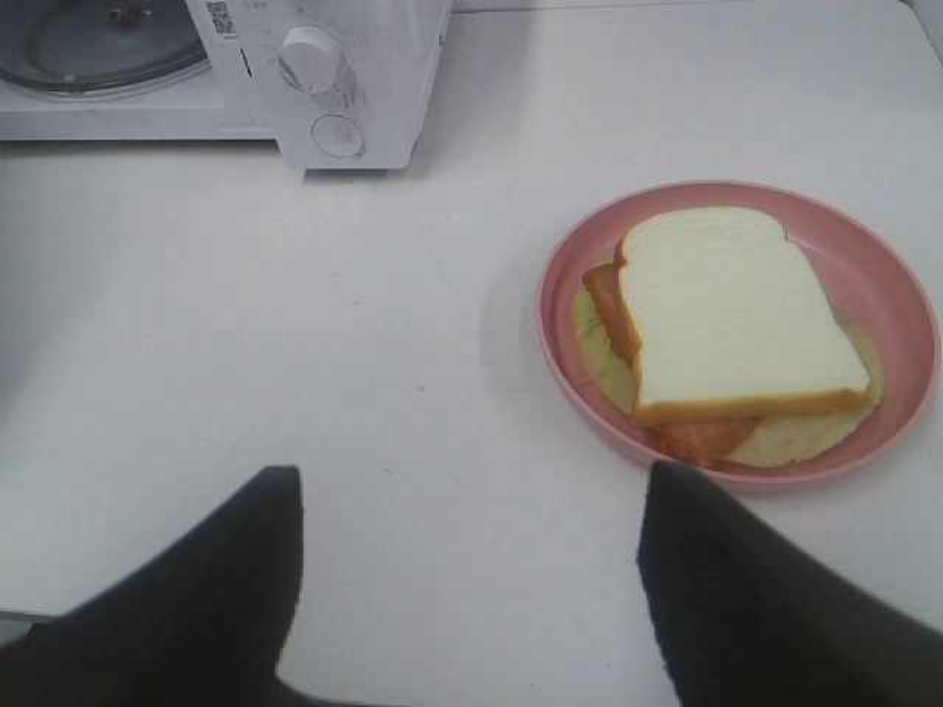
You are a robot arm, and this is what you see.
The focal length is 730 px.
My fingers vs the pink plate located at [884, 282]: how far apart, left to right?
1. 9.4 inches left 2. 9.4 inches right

2.

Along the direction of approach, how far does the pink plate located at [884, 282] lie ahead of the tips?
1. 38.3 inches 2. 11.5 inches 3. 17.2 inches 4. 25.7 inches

2.

